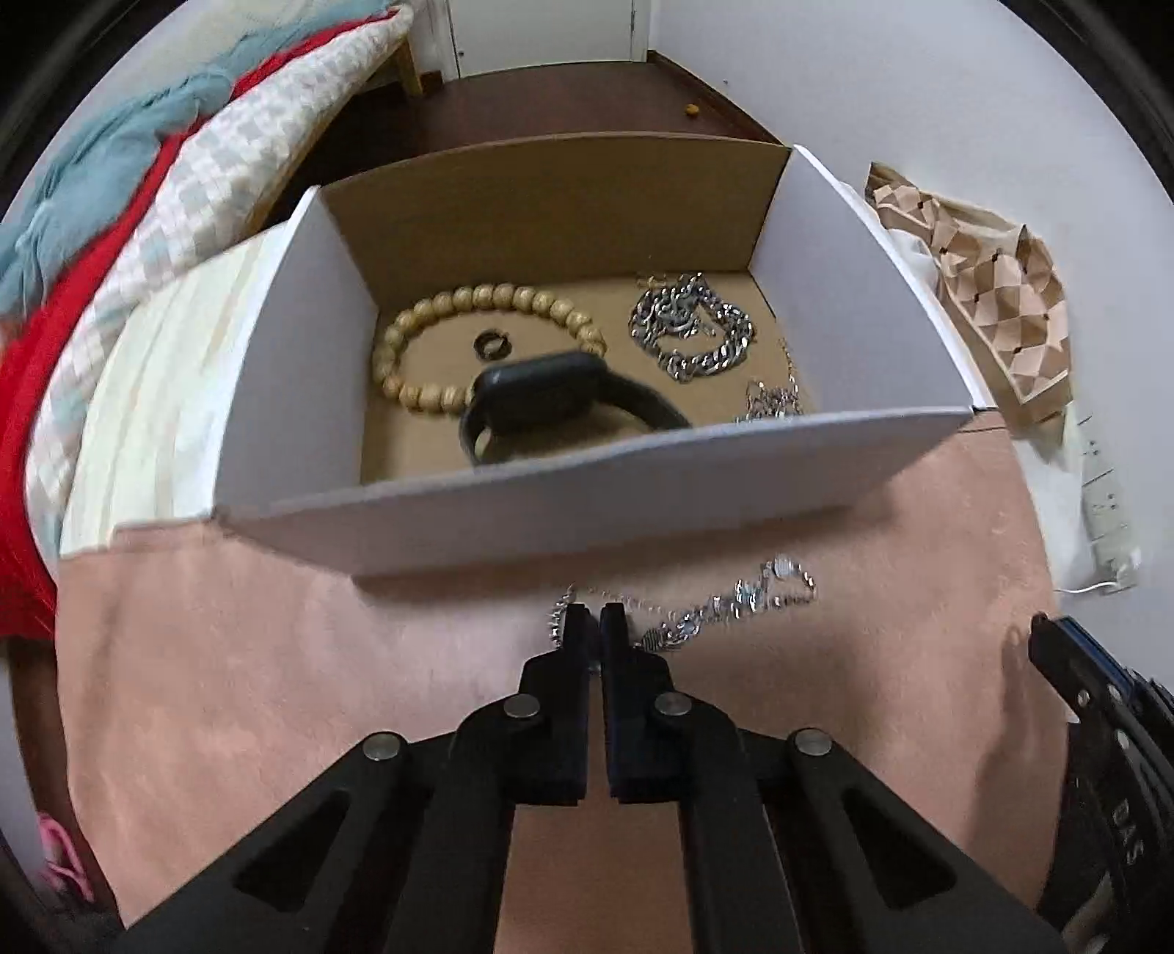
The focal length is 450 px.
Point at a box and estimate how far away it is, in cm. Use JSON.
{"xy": [587, 505], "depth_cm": 9.2}
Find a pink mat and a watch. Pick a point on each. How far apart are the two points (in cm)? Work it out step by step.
Pink mat: pixel (293, 660), depth ~ 12.1 cm
Watch: pixel (551, 404), depth ~ 13.1 cm
Gap across the image ~ 12.2 cm
Depth gap = 13.1 - 12.1 = 1.0 cm
Total distance = sqrt(gap across the image**2 + depth gap**2) = sqrt(12.2**2 + 1.0**2) = 12.2 cm
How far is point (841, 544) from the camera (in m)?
0.137
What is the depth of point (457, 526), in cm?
9.2
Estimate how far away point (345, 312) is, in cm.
13.4
